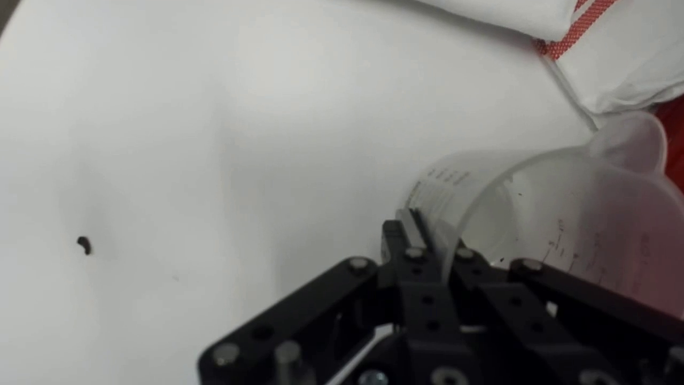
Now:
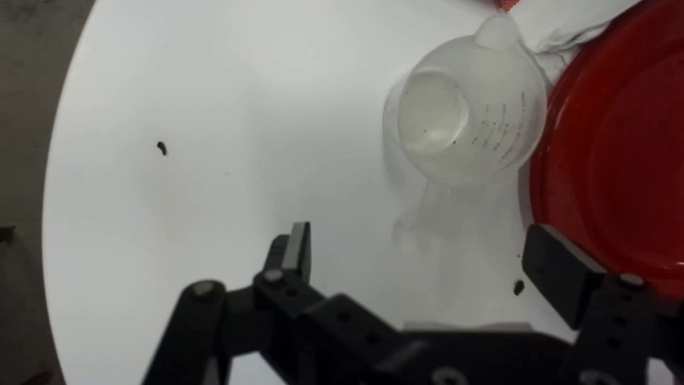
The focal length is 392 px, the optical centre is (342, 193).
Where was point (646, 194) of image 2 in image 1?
out of view
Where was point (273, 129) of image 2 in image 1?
[239, 218]
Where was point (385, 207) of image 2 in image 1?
hidden
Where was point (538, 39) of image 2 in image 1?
[597, 96]
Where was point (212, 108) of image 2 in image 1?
[155, 190]
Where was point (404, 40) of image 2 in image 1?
[418, 98]
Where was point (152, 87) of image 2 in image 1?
[71, 164]
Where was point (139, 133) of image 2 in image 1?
[53, 225]
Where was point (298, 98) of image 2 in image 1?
[274, 175]
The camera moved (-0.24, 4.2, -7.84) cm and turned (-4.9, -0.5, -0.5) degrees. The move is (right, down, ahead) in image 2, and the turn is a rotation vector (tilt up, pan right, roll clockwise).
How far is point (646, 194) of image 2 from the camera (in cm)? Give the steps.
Same point in image 1: out of view, so can't triangulate
Estimated depth ≈ 29.5 cm
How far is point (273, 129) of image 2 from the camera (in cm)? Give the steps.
Same point in image 1: (239, 218)
Lens distortion: small
Without the rotation = (239, 218) rotated by (4.9, 0.5, 0.5) degrees = (243, 184)
Disparity in y = 184 − 129 = 55 px
Pixels from centre = 184 − 193 = -9 px
Depth = (focal length × move down − pixels from centre × move ahead) / disparity = (392 × 4.2 − (-9) × (-7.84)) / 55 = (1646.4 − 70.56) / 55 = 1575.84 / 55 = 28.7 cm
